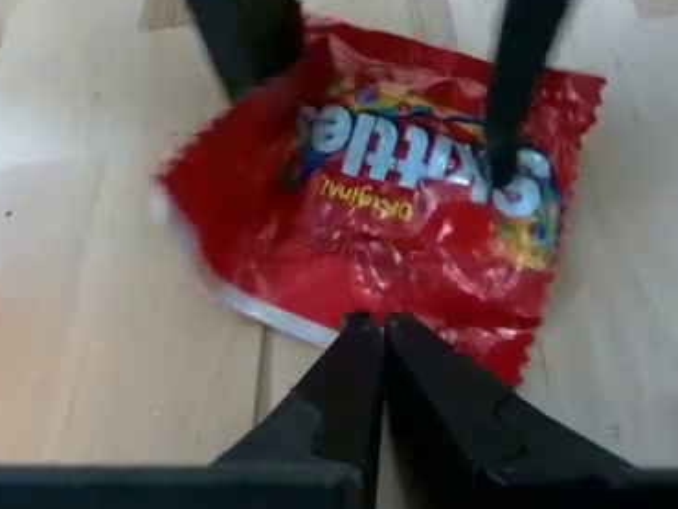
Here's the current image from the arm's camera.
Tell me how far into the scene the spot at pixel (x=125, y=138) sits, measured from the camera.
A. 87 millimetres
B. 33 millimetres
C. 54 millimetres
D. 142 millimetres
D
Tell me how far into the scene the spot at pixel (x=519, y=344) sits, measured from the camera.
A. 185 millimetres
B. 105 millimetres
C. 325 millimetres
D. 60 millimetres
B
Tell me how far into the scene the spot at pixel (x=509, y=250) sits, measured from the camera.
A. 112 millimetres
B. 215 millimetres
A
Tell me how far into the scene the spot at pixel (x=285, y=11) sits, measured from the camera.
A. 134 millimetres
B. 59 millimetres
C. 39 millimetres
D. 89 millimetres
A
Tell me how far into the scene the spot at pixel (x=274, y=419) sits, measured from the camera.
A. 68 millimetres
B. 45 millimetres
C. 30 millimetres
A
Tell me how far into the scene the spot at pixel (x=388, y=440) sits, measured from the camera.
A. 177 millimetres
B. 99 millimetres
B
